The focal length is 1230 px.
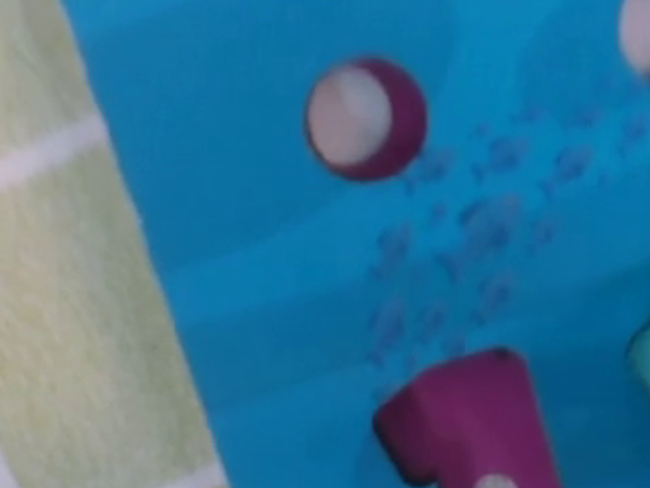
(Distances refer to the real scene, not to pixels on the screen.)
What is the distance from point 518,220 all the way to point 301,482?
38mm

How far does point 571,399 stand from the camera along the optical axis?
0.436 ft

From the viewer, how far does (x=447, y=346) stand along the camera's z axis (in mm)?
133

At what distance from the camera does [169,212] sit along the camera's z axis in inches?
5.24

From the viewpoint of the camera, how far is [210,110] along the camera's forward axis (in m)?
0.131

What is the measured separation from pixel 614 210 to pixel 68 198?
61 millimetres

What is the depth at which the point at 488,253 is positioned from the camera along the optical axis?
0.131 meters

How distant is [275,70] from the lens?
0.425 ft

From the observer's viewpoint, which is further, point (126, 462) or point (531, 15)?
point (126, 462)

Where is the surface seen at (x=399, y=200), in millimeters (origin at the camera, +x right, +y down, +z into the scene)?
(8, -5, 131)

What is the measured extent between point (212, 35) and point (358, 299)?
1.25 inches

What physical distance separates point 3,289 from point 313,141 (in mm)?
41

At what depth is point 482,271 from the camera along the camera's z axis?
0.131 m

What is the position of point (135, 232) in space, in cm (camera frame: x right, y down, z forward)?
(-2.1, -0.1, 14.2)

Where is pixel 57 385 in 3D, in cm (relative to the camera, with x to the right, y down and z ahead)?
(-3.1, 1.6, 14.6)

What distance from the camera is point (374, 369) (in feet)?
0.441

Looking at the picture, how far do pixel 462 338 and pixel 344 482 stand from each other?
0.021 metres

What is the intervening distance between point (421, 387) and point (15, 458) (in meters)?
0.049

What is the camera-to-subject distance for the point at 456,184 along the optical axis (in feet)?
0.426
